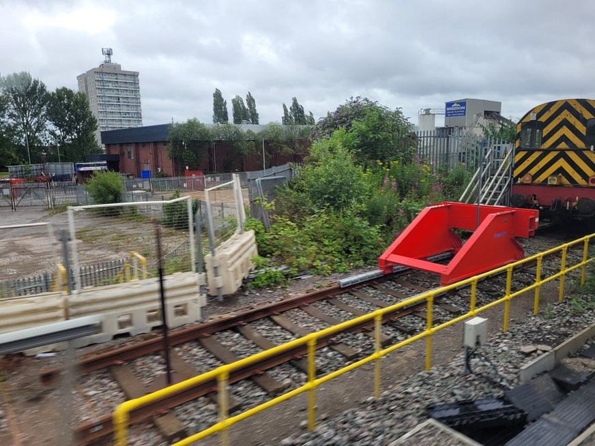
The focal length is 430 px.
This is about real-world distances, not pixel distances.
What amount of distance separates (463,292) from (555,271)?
2.63 metres

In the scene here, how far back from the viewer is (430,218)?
883 centimetres

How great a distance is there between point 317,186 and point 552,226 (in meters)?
7.29

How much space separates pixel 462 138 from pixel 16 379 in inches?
650

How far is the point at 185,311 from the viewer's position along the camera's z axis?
657 centimetres

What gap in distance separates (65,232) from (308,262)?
191 inches

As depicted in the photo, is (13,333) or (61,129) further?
(61,129)

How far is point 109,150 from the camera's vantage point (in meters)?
57.6

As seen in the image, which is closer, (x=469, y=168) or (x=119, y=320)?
(x=119, y=320)

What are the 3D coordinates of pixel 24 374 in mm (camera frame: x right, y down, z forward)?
(-3191, 1773, 5078)

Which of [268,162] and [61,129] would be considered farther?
[61,129]

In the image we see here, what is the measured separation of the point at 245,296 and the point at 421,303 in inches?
120

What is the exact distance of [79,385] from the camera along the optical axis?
15.8 ft

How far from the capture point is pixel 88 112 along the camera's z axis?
67.2 metres

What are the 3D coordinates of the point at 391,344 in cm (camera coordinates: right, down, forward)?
(127, 164, 590)

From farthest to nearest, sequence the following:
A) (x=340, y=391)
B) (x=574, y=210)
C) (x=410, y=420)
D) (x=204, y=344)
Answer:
(x=574, y=210) → (x=204, y=344) → (x=340, y=391) → (x=410, y=420)

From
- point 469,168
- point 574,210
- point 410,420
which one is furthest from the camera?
point 469,168

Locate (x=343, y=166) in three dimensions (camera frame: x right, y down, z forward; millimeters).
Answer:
(1328, -1643, 12539)

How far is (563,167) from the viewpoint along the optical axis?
11156 mm

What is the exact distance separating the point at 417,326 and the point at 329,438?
9.81ft

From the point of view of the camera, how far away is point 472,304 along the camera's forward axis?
5.57m

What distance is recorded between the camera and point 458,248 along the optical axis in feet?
31.2

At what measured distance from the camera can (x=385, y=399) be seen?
4.48 m
